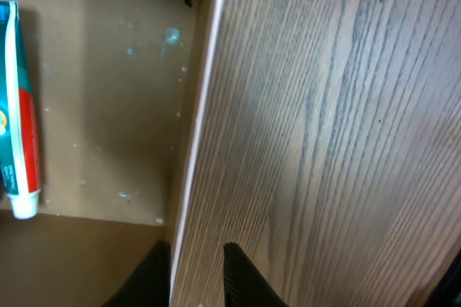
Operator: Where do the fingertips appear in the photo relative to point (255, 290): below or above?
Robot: above
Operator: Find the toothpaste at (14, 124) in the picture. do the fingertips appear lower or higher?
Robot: lower
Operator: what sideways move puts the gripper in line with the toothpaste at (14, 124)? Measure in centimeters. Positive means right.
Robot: -12.2
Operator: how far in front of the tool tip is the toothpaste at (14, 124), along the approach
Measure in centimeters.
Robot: 10.2
